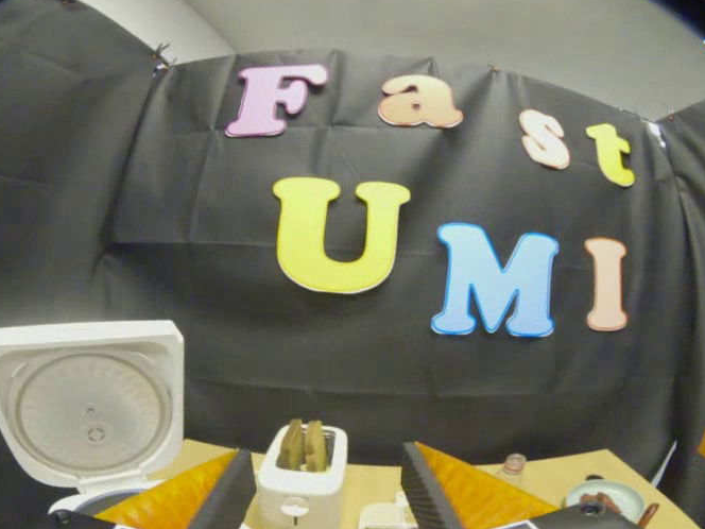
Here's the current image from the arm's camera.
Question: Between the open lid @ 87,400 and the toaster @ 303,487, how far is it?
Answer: 33.0 cm

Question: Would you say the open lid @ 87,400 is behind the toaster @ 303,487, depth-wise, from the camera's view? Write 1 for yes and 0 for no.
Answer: 0

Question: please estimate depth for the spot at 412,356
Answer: 82.8 cm

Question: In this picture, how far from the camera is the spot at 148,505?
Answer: 6.9 cm

